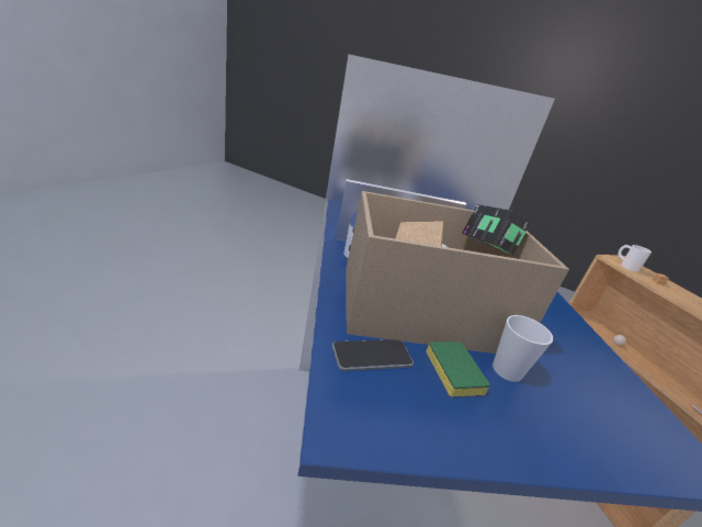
Estimate, in the real 3D scene, the distance from point <455, 367> to the phone at pixel <371, 355>.
=> About 0.157m.
Can you measure point <449, 233> to the cup at pixel <520, 349>?
=> About 0.345m.
Is the sponge at pixel <457, 369> in excess of 2m from the lens? Answer yes or no.
=> No.
Find the distance between the box at pixel <496, 227> and the sponge at pixel <457, 369>.
=> About 0.315m.
2m: is point <340, 233> farther than that from the camera? Answer yes or no.
=> No.
Say the depth of the cup at pixel <520, 349>.
=> About 0.655m.
